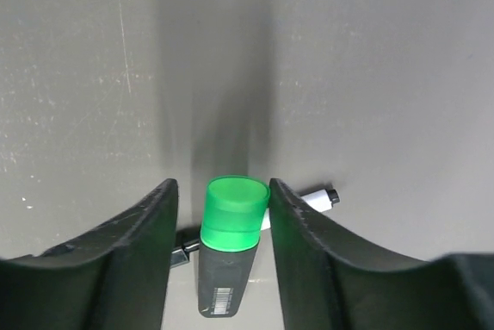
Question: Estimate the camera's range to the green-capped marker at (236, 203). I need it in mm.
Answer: around 131 mm

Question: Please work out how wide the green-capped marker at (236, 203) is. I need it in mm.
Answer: around 24 mm

